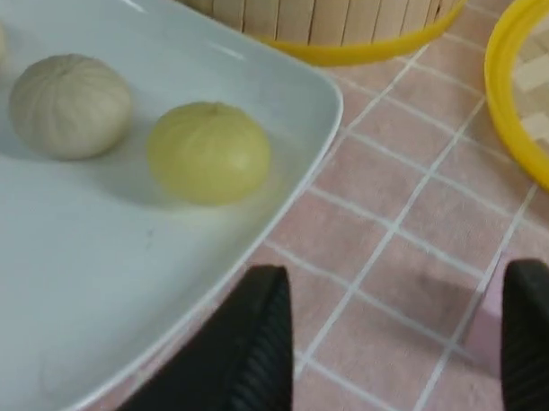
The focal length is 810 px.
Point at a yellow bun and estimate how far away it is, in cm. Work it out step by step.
Location: (207, 145)
Endpoints: (147, 153), (270, 153)
Size in pixels = 270 - 147 = 123 px
Real size ≈ 5.3 cm
Depth = focal length · real size / size in pixels = 810 · 5.3 / 123 = 34.9 cm
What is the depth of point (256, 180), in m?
0.365
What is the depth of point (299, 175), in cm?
37.9
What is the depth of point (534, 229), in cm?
39.8
